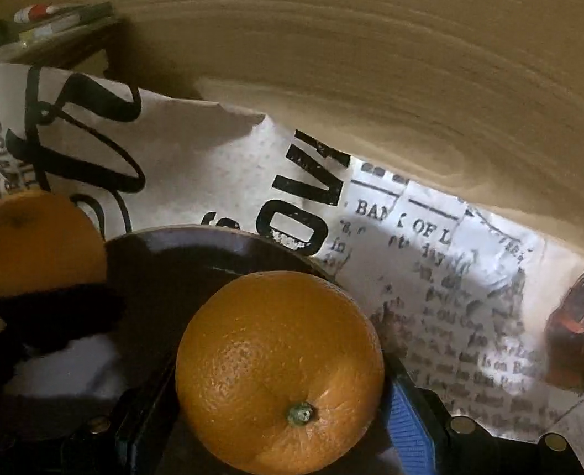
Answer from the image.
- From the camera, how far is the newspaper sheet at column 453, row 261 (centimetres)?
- Approximately 19.1 centimetres.
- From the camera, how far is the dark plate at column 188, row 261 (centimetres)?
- Approximately 16.7 centimetres.
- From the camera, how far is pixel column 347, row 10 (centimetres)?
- Approximately 14.1 centimetres.
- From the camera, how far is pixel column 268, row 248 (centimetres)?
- Approximately 16.4 centimetres.
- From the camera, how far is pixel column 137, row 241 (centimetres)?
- Approximately 16.6 centimetres.
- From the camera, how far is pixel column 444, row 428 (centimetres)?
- Approximately 6.8 centimetres.
